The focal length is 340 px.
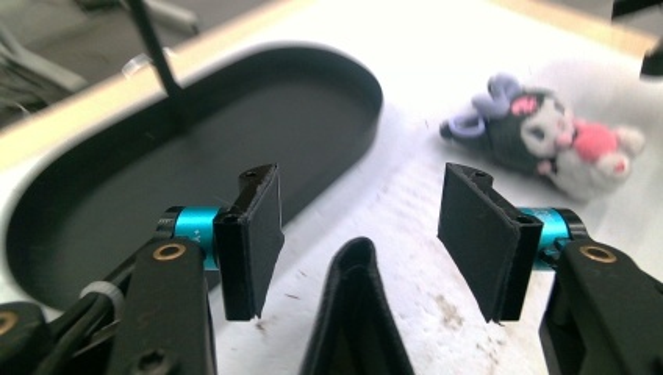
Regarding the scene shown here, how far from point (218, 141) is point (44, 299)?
0.159m

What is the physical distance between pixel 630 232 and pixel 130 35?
1.918 meters

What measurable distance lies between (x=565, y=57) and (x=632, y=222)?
9.09 inches

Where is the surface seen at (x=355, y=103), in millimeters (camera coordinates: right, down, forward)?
(23, -80, 326)

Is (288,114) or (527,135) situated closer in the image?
(527,135)

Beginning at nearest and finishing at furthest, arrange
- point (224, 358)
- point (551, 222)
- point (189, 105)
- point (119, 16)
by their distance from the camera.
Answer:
point (551, 222) < point (224, 358) < point (189, 105) < point (119, 16)

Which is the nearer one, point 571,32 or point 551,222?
point 551,222

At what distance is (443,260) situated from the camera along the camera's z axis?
0.770ft

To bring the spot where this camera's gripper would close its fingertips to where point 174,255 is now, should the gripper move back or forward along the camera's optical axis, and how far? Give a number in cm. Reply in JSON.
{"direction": "back", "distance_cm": 4.5}

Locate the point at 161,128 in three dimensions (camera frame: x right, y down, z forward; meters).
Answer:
(-0.146, -0.051, 0.291)

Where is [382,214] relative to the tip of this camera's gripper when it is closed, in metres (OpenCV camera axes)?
(0.028, 0.013, 0.143)

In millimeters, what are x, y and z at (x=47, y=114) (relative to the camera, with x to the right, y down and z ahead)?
(-280, -72, 331)

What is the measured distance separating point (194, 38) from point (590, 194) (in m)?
1.699

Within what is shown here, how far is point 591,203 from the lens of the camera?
268 mm

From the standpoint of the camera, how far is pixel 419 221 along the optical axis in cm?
25.3

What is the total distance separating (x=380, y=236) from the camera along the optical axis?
244 mm

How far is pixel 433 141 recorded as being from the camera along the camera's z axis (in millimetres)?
304

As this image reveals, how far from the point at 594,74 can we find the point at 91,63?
1743mm

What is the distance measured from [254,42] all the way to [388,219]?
27.5 centimetres

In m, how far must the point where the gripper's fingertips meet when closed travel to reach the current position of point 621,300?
0.070

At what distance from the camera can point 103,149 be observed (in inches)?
10.41

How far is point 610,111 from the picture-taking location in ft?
1.109

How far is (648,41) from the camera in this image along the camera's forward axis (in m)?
0.441

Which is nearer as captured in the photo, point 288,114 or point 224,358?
point 224,358

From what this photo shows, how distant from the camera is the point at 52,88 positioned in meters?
1.313

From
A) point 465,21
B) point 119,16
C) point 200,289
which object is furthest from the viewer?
point 119,16

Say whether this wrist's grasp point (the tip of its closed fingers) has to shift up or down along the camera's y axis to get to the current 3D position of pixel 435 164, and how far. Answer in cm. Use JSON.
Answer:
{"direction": "up", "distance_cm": 2.7}
